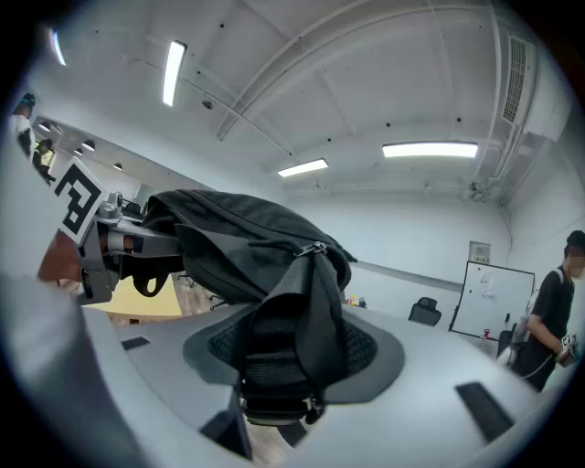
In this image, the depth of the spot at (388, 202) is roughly 275 cm.
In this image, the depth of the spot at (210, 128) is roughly 265 cm.
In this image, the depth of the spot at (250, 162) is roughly 365 cm.
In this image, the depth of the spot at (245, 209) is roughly 15 cm.
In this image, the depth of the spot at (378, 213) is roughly 288 cm.
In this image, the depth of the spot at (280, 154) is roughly 323 cm.
